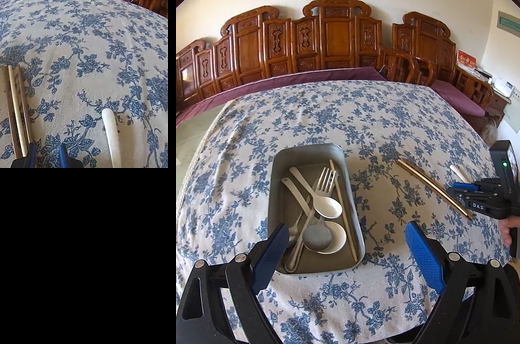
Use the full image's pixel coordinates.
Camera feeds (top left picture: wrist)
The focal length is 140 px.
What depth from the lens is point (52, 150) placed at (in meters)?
0.124

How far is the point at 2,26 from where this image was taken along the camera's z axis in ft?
0.871

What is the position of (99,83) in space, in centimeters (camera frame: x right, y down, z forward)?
(2.0, -0.1, 18.8)

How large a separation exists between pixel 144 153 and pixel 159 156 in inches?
0.88

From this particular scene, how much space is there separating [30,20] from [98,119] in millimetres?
265

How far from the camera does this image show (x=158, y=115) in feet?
0.565

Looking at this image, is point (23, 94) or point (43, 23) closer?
point (23, 94)

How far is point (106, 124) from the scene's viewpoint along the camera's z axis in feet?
0.473

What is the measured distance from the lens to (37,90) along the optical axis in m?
0.167

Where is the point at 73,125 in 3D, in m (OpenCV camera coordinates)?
(-0.011, 0.043, 0.145)

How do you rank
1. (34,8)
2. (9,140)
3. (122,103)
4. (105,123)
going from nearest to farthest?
(9,140) → (105,123) → (122,103) → (34,8)

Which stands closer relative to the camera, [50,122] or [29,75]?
[50,122]

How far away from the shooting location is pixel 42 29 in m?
0.262

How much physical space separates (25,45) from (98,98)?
0.149 m

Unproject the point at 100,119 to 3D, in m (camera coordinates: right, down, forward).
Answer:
(0.019, 0.038, 0.155)

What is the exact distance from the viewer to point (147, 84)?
0.204 m

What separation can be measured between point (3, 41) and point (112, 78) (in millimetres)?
199

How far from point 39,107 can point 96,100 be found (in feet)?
0.217

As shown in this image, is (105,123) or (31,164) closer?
(31,164)

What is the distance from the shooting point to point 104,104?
0.168 meters

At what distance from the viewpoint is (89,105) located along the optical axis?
0.163 metres

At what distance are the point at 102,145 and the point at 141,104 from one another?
0.078 m

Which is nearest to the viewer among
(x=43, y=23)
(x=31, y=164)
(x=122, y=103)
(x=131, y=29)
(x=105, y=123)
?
(x=31, y=164)
